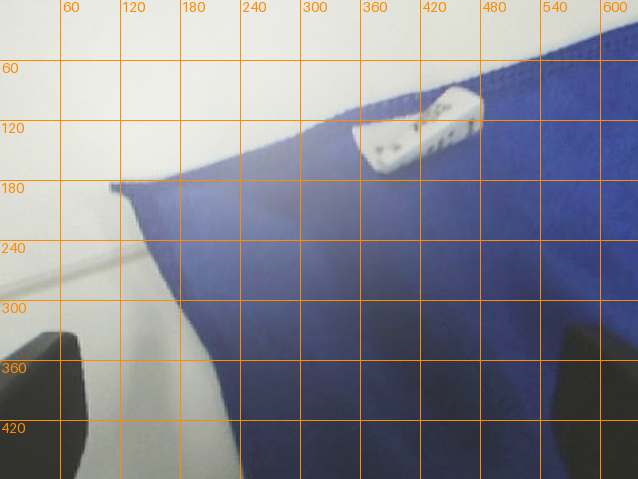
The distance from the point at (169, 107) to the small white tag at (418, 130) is 69 mm.
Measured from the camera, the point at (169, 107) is 192 mm away.
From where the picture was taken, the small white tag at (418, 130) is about 175 mm away.
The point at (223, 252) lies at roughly 173 mm from the camera.
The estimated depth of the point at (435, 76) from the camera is 192 mm.
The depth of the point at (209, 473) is 157 mm.
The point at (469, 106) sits 172 mm from the camera.
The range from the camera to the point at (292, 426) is 159 mm.
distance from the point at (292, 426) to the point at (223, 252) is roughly 44 mm
